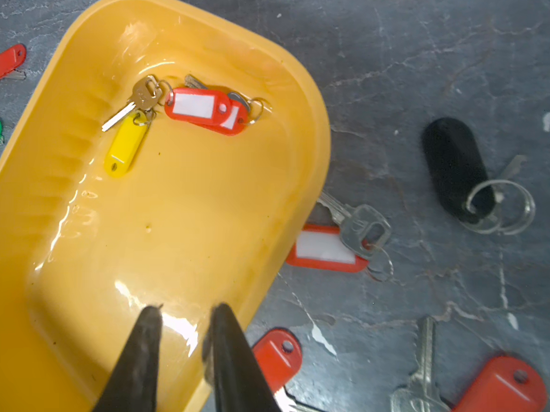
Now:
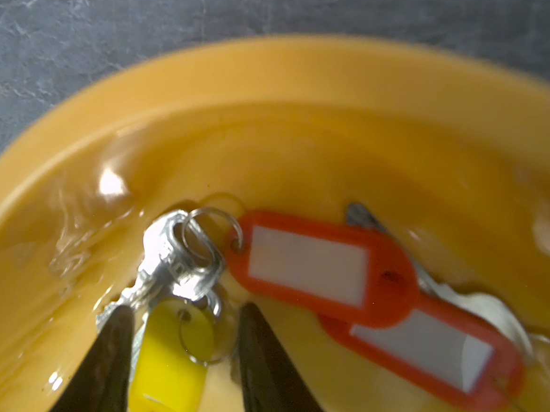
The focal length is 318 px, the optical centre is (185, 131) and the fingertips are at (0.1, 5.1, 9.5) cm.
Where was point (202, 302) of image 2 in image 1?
[146, 111]
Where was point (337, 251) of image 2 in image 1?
[204, 98]
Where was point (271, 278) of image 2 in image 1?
[180, 112]
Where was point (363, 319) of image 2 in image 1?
[210, 122]
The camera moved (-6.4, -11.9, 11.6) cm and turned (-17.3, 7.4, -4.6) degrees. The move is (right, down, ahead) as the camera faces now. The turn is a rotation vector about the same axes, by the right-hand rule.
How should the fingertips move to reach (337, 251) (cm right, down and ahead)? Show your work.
Match in image 1: (204, 98)
Lens distortion: small
With the camera's turn undone = (204, 98) rotated by (17.3, -7.4, 4.6) degrees = (169, -5)
Shift in y = -5 - 251 = -256 px
Pixels from centre = -5 - 131 = -136 px
Depth = (focal length * move down - pixels from centre * move ahead) / shift = (318 * (-11.9) - (-136) * 11.6) / (-256) = (-3784.2 - (-1577.6)) / (-256) = -2206.6 / (-256) = 8.6 cm
Right of the camera ~ 4.1 cm
Down from the camera ~ 3.0 cm
From the fingertips = (right, down, depth) - fingertips = (4.1, 3.0, 8.6) - (0.1, 5.1, 9.5) = (4.0, -2.1, -0.9) cm
Would closing now pinch that exact spot? no
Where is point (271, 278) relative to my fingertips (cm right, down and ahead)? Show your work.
Match in image 1: (180, 112)
Lens distortion: small
With the camera's turn undone = (180, 112) rotated by (17.3, -7.4, 4.6) degrees = (142, 8)
Shift in y = 8 - 278 = -270 px
Pixels from centre = 8 - 131 = -123 px
Depth = (focal length * move down - pixels from centre * move ahead) / shift = (318 * (-11.9) - (-123) * 11.6) / (-270) = (-3784.2 - (-1426.8)) / (-270) = -2357.4 / (-270) = 8.7 cm
Right of the camera ~ 2.4 cm
Down from the camera ~ 3.8 cm
From the fingertips = (right, down, depth) - fingertips = (2.4, 3.8, 8.7) - (0.1, 5.1, 9.5) = (2.3, -1.3, -0.8) cm
Would closing now pinch that exact spot? maybe
